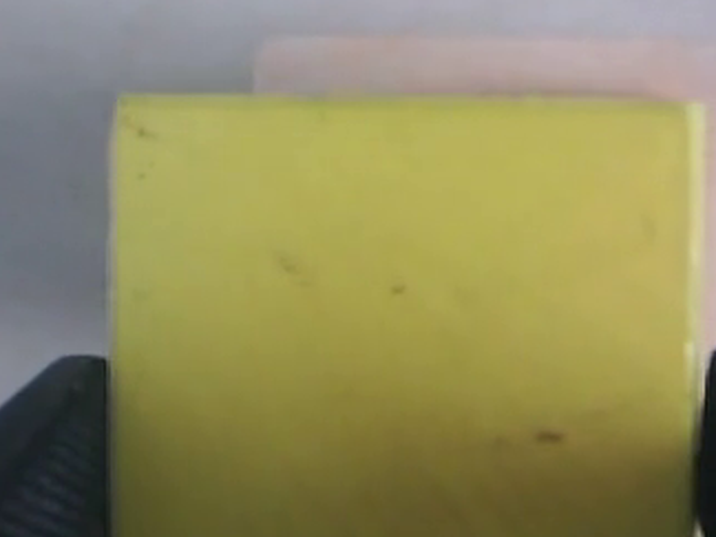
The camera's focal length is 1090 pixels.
Operator: Depth estimate for the spot at [467, 485], please. In inches, please.
Robot: Roughly 4.2 in.
Operator: Which is closest to the camera between the spot at [45, 390] and the spot at [7, 193]?
Robot: The spot at [45, 390].
Operator: Give me the range from the camera to the spot at [341, 213]. In inches, please.
Robot: Roughly 4.2 in.
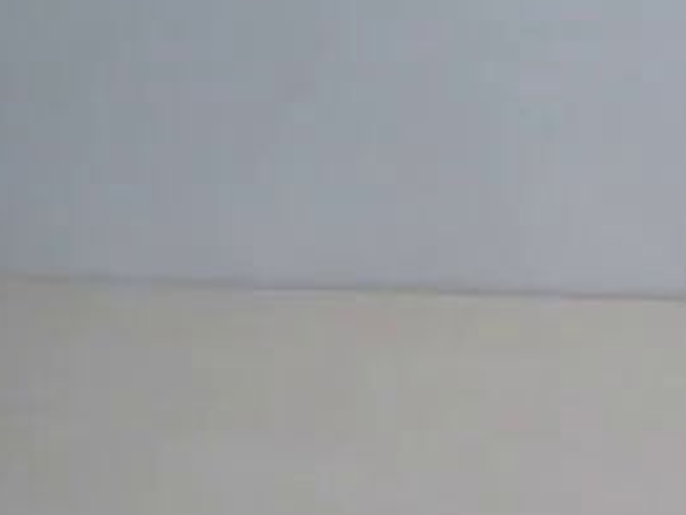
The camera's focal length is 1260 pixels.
Operator: Depth estimate for the spot at [165, 280], please. In inches, please.
Robot: Roughly 29.9 in.
Operator: Which is closest to the camera between the spot at [8, 226] and the spot at [154, 416]?
Robot: The spot at [154, 416].
Operator: Give me the range from the camera to the spot at [287, 385]. In inches, please.
Robot: Roughly 26.0 in.
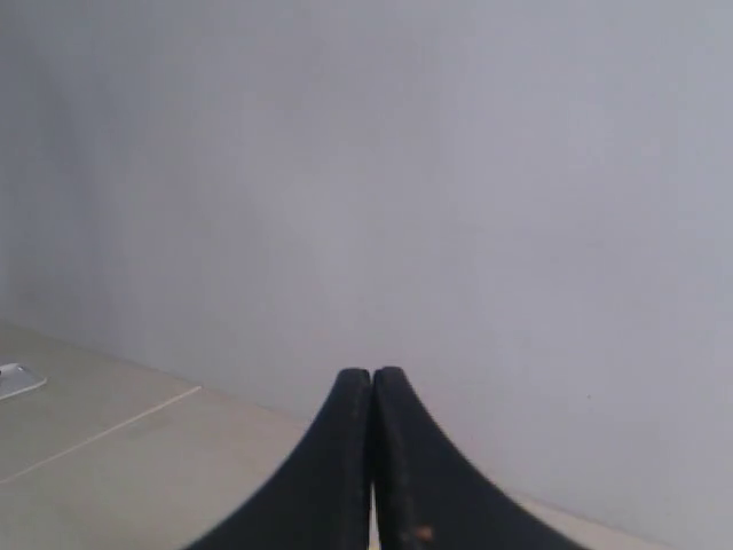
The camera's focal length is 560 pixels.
Operator: Depth estimate for the spot at [284, 455], please. In inches, please.
Robot: Roughly 36.0 in.
Operator: Which is closest to the camera between the spot at [162, 411] and the spot at [722, 253]?
Robot: The spot at [722, 253].
Operator: Give me the range from the camera to the spot at [343, 479]. In inches, please.
Robot: Roughly 3.0 in.
